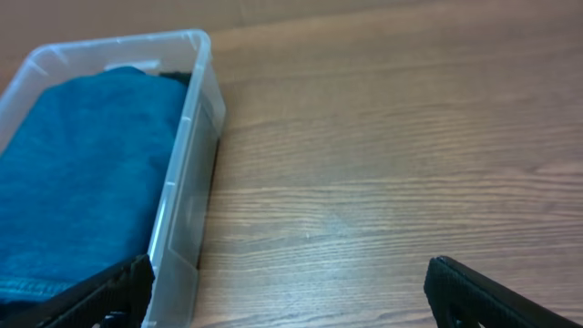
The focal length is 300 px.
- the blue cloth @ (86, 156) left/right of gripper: Left.
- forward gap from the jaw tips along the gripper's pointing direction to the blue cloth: 25.7 cm.
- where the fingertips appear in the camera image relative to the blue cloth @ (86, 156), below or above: Below.
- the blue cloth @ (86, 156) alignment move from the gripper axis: Left by 25.1 cm, down by 7.1 cm.
